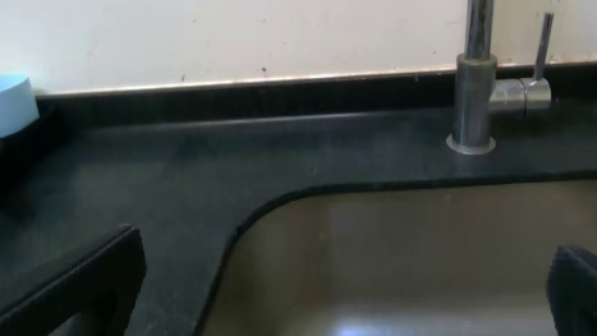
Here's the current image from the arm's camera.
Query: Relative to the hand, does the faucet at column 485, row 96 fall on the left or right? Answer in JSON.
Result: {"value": "right"}
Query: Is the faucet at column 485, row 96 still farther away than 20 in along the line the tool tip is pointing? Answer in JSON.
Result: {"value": false}
